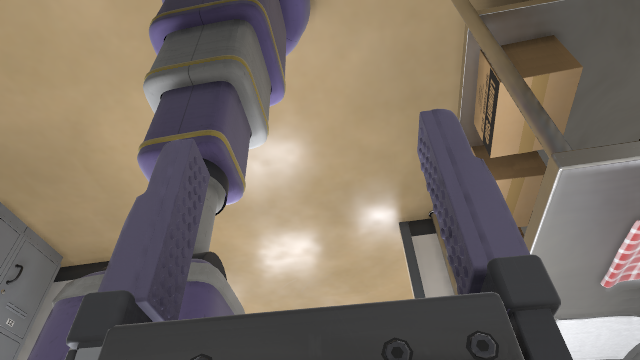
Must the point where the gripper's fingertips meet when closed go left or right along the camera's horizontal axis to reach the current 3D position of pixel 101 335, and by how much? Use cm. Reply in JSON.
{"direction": "left", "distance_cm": 3.9}

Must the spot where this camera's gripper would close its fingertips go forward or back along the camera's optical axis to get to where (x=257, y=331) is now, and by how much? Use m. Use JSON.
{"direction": "back", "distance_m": 0.062}

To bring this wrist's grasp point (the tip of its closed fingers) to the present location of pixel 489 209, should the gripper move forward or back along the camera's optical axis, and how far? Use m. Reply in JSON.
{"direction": "back", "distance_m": 0.038}

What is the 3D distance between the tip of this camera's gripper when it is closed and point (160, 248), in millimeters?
55

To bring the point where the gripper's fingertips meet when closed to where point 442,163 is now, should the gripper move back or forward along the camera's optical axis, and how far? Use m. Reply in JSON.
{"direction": "back", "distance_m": 0.025}

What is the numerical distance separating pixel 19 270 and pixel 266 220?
1237 mm

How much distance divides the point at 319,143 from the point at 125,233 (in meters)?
1.68

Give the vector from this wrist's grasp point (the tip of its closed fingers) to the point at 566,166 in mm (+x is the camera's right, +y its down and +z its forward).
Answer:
(395, -10, 516)

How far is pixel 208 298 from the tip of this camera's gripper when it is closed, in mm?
348

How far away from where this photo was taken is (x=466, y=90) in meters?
1.25

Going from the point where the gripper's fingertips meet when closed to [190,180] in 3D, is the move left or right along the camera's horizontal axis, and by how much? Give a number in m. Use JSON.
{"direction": "left", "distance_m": 0.034}

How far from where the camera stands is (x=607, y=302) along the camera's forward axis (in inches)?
38.69

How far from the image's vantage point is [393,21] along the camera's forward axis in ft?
4.56

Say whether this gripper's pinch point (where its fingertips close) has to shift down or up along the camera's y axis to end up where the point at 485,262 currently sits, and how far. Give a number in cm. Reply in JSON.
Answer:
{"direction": "down", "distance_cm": 2.8}

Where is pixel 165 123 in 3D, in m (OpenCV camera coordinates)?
(-0.254, -0.093, 0.668)

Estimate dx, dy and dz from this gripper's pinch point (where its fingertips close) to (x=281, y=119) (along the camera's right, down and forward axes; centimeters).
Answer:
(-15.5, -23.8, 154.4)

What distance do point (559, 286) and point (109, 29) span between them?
1532 mm

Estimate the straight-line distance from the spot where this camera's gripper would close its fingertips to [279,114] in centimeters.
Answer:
155.6

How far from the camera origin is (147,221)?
0.10 m

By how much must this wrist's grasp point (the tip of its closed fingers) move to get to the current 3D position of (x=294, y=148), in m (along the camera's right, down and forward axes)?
(-0.109, -0.127, 1.661)
